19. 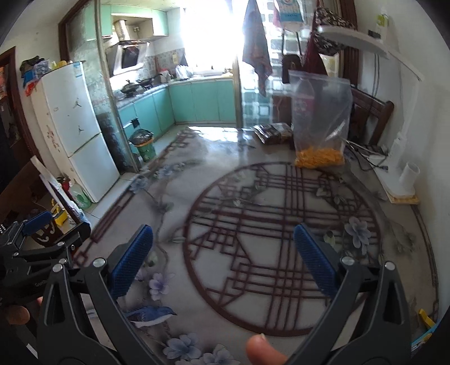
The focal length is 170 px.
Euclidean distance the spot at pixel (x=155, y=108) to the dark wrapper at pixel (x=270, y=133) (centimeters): 230.8
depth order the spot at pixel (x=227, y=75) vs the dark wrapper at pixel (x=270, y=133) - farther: spot at pixel (x=227, y=75)
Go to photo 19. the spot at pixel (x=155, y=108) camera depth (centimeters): 233.1
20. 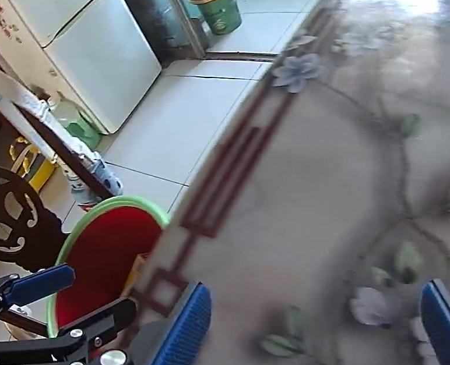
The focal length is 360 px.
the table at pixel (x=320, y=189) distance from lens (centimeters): 29.5
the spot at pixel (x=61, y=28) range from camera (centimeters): 136.8
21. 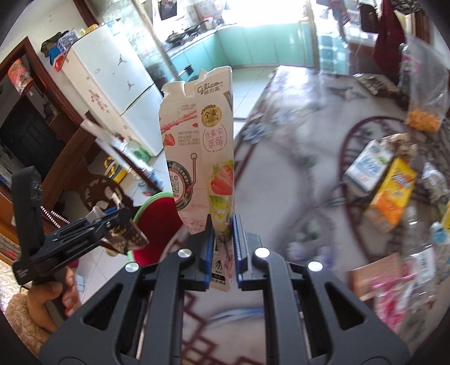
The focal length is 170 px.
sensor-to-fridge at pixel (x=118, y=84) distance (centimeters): 112.4
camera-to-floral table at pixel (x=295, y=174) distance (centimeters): 29.6
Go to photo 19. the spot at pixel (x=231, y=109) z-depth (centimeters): 252.9
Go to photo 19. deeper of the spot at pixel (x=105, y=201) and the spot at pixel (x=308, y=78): spot at pixel (x=105, y=201)
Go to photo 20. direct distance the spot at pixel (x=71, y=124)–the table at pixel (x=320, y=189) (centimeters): 165.9
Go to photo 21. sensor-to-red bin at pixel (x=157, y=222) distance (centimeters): 51.1
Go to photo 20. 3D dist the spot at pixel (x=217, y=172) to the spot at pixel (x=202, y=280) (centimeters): 10.8
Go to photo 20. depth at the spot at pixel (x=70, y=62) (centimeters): 146.3
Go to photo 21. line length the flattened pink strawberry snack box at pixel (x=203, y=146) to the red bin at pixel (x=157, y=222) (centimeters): 48.6
